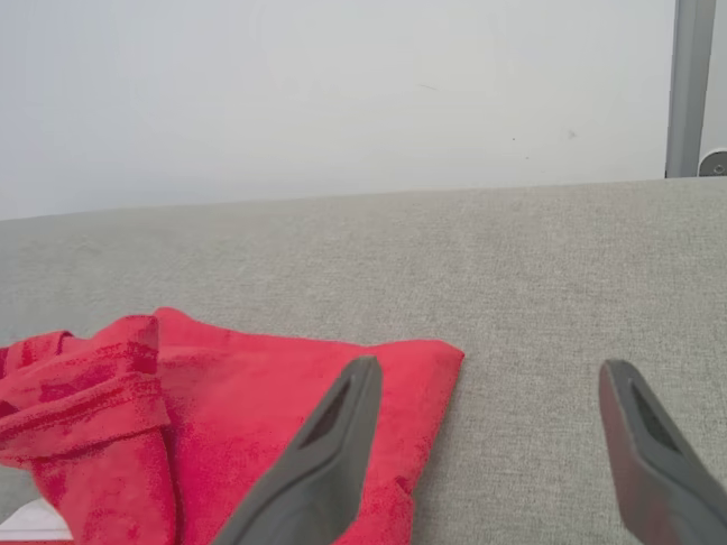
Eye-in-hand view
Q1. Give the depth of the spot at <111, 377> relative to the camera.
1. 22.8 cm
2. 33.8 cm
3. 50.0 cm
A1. 1

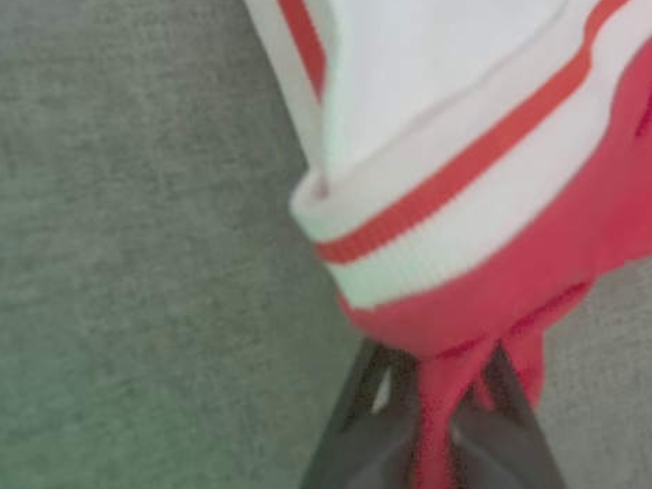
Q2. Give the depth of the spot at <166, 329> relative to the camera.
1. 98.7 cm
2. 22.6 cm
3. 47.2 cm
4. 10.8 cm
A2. 4

